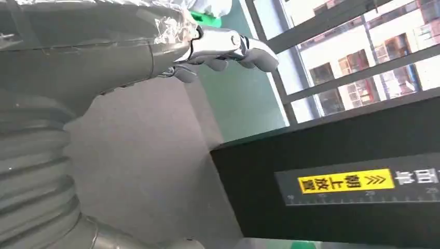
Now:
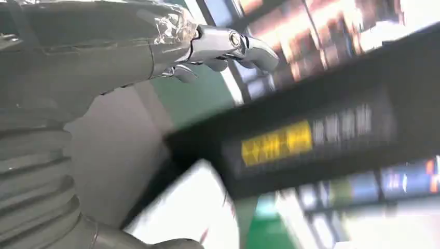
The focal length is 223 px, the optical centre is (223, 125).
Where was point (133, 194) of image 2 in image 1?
[175, 210]
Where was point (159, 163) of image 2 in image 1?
[204, 179]
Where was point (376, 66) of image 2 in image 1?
out of view
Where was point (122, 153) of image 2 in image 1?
[169, 165]
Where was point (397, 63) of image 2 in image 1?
out of view
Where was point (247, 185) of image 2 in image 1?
[299, 220]
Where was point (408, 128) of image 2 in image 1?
out of view
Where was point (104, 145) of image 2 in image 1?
[154, 154]
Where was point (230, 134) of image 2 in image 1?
[288, 159]
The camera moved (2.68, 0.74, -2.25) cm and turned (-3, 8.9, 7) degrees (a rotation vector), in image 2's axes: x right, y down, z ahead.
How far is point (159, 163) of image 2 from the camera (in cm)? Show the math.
Same point in image 1: (204, 179)
Lens distortion: small
With the camera's turn undone = (204, 179) rotated by (3, -8.9, -7) degrees = (175, 172)
Shift in x = 175 - 159 = 16 px
Pixels from centre = 175 - 223 = -48 px
Depth = (focal length * move right - pixels from centre * move ahead) / shift = (223 * 2.68 - (-48) * (-2.25)) / 16 = (597.64 - 108) / 16 = 489.64 / 16 = 30.6 cm
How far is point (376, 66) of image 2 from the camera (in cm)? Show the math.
Same point in image 1: out of view, so can't triangulate
Estimated depth: about 19.0 cm
